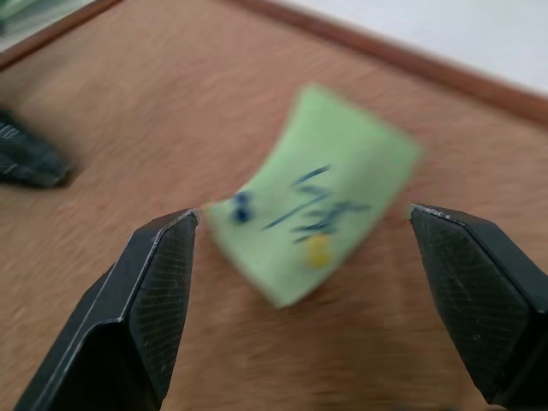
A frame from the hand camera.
Need depth of the spot at pixel x=486, y=202 from the camera.
(a) 12.8 cm
(b) 27.0 cm
=> a
Seen from the camera, which is farther off, the spot at pixel x=69, y=160 or the spot at pixel x=453, y=147?
(a) the spot at pixel x=453, y=147
(b) the spot at pixel x=69, y=160
=> b
Of the spot at pixel x=134, y=202 and the spot at pixel x=322, y=337, which lies nearer to the camera?
(a) the spot at pixel x=134, y=202
(b) the spot at pixel x=322, y=337
=> b
Give me the depth of the spot at pixel x=226, y=178.
(a) 3.5 cm
(b) 5.7 cm
(c) 9.4 cm
(d) 15.5 cm
=> d
Camera distance of the spot at pixel x=531, y=104?
(a) 9.5 cm
(b) 5.8 cm
(c) 15.3 cm
(d) 3.6 cm
=> c
